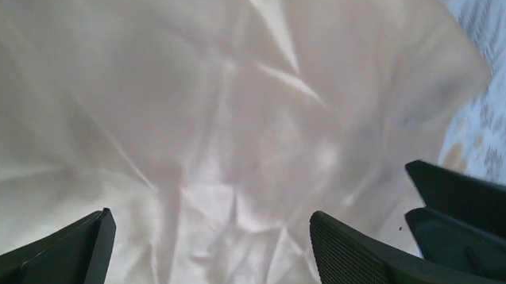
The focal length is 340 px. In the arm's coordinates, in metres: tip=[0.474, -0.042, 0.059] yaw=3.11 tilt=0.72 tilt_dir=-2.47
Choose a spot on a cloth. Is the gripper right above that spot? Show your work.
Cloth: at (218, 106)
Where the gripper would land: (168, 180)
Error right in the picture: about 0.031 m
Error up in the picture: about 0.035 m
Picture right, in the arm's axes = (cos(yaw), sin(yaw)) = (cos(3.11), sin(3.11)) = (-1.000, 0.032)
Picture up, in the arm's axes = (-sin(yaw), cos(yaw)) = (-0.032, -1.000)
Move = error right * picture right + error up * picture up = 0.031 * (-1.000, 0.032) + 0.035 * (-0.032, -1.000) = (-0.032, -0.034) m
Target = tip + move = (0.474, -0.042) + (-0.032, -0.034) = (0.442, -0.076) m
Distance to move = sqrt((-0.032)^2 + (-0.034)^2) = 0.047 m
Lined up (within 0.02 m)? 0.047 >= 0.02, so no
